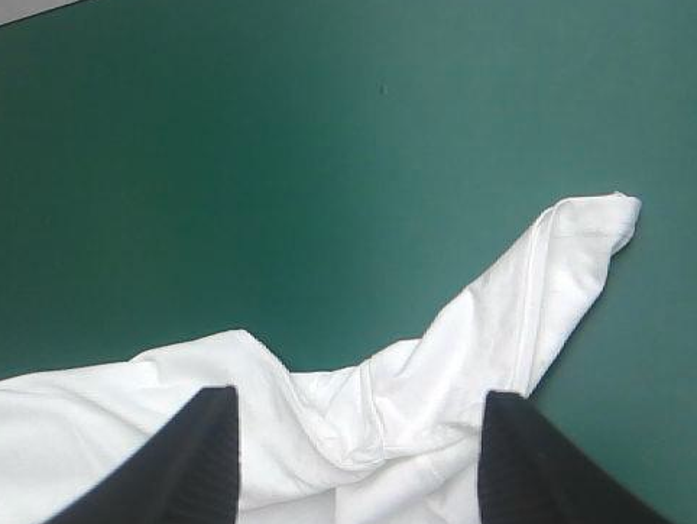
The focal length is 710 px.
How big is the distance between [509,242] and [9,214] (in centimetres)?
36.2

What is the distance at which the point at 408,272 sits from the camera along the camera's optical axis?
419 mm

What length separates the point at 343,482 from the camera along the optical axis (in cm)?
39.6

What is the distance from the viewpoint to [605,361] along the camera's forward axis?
1.224 ft

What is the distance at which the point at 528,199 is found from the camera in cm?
40.7

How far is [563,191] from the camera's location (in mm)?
402

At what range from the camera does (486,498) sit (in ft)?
0.38

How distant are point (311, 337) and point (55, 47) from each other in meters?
0.32

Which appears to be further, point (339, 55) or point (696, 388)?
point (339, 55)

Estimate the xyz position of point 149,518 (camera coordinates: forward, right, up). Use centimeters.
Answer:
(7.9, -2.2, -2.8)

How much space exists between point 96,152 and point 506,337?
323 millimetres

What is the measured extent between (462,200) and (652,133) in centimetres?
10.9

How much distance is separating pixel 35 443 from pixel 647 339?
37.4 cm

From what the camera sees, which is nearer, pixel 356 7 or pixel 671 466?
pixel 671 466

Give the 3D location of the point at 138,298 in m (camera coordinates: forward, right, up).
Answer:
(0.473, -0.139, -0.024)

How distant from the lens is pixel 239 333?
441 mm

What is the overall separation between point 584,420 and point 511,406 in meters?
0.28

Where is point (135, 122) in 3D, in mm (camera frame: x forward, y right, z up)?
(512, -153, 100)

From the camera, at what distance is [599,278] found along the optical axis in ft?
1.23

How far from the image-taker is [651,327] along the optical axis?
14.57 inches

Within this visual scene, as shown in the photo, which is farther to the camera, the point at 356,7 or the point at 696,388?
the point at 356,7
